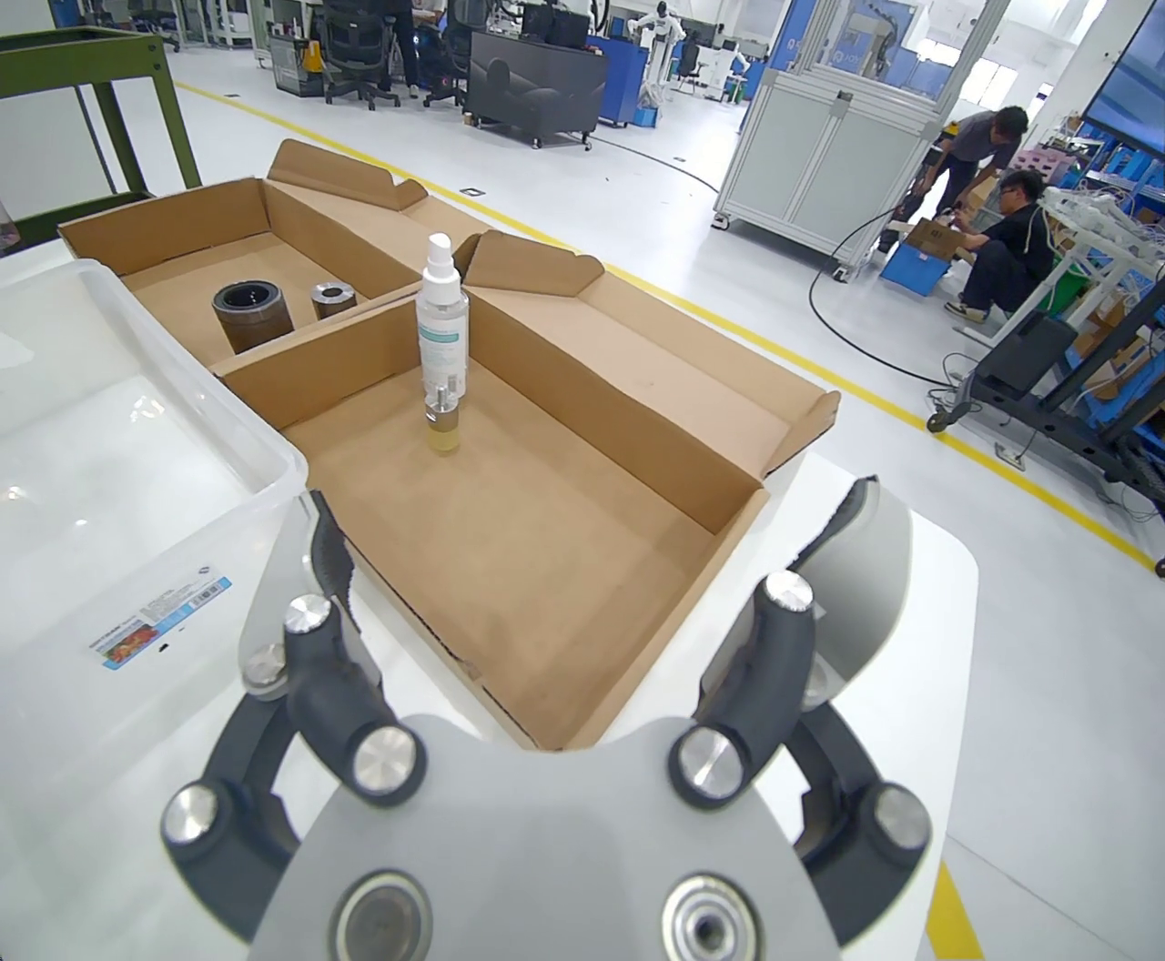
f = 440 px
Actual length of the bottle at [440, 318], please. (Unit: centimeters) 11.0 cm
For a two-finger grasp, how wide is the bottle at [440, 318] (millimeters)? 39 mm
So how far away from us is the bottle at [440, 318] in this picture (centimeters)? 32.6 cm
